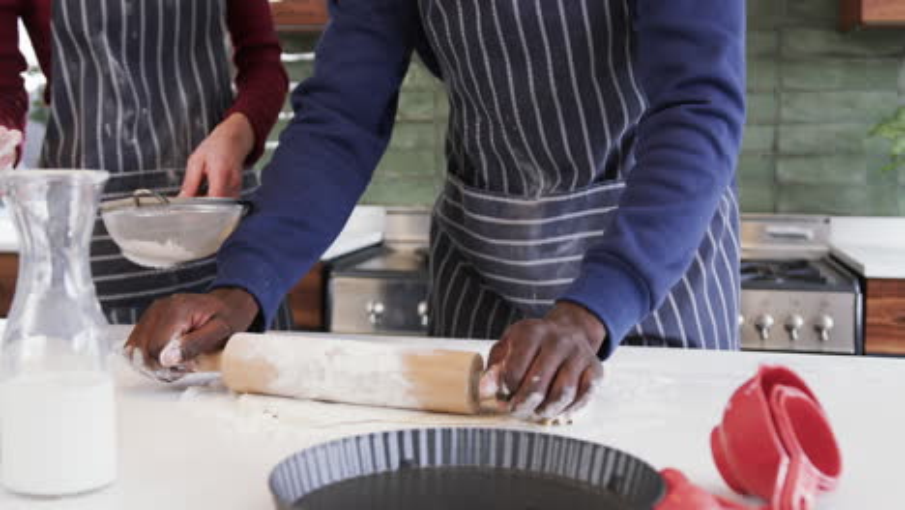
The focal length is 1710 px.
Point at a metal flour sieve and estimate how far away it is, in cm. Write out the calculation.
Position in the image: (169, 226)
Edge pixels: (107, 228), (238, 223)
Size in pixels = √((238 - 107)² + (228 - 223)²) = 131 px
True size ≈ 14.5 cm
Distance from the camera = focal length × true size / size in pixels = 1710 × 14.5 / 131 = 189.3 cm
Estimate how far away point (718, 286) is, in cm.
208.1
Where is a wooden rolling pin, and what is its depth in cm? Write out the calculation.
Position in the image: (350, 371)
Edge pixels: (200, 360), (476, 383)
Size in pixels = √((476 - 200)² + (383 - 360)²) = 277 px
True size ≈ 26.9 cm
Distance from the camera = focal length × true size / size in pixels = 1710 × 26.9 / 277 = 166.1 cm
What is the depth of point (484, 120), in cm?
206.3
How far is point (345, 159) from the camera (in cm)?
204.8
